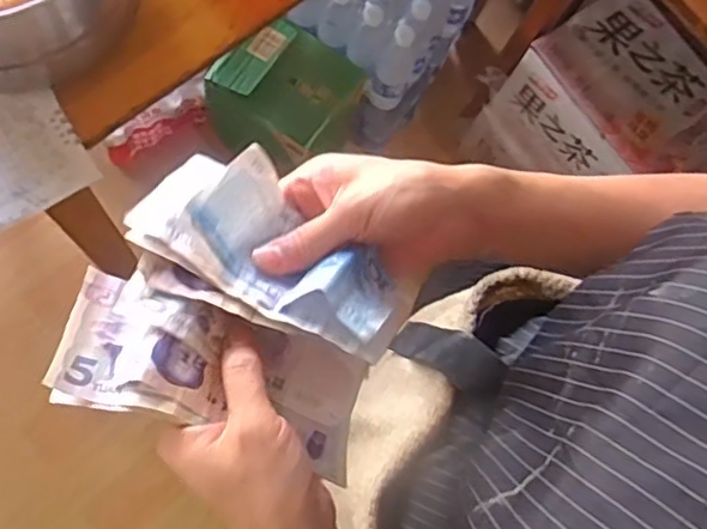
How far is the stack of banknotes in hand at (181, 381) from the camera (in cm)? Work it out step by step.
Edges: (67, 322), (354, 404)
Physical span ≈ 14.9 cm
Apparent span = √((354 - 67)² + (404 - 322)²) = 298 px
Focal length ≈ 690 px
Depth = focal length · physical span / apparent span = 690 · 14.9 / 298 = 34.5 cm
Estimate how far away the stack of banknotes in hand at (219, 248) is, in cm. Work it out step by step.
Edges: (167, 176), (400, 323)
Physical span ≈ 14.3 cm
Apparent span = √((400 - 167)² + (323 - 176)²) = 275 px
Depth = focal length · physical span / apparent span = 690 · 14.3 / 275 = 35.9 cm
